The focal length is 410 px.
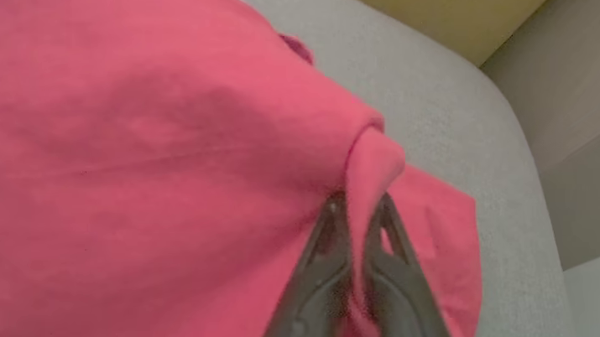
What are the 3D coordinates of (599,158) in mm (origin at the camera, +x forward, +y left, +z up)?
(369, -293, 10)

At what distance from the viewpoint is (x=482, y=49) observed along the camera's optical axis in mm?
481

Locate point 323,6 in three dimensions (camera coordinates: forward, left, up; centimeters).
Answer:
(35.7, -2.1, 14.0)

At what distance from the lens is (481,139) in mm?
352

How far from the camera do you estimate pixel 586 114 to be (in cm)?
37.1

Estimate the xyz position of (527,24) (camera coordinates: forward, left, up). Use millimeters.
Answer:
(470, -276, 176)

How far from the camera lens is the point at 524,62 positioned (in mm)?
463

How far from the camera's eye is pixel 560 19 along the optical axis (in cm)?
42.7

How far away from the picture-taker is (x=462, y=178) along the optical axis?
1.008 ft

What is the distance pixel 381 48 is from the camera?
0.36m

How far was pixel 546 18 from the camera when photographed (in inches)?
17.55

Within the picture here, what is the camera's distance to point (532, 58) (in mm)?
455
